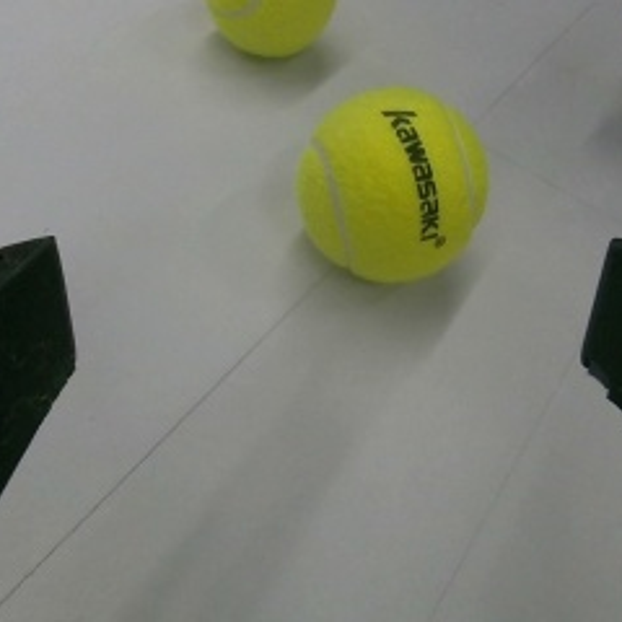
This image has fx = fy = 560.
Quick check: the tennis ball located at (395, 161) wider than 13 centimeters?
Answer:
no
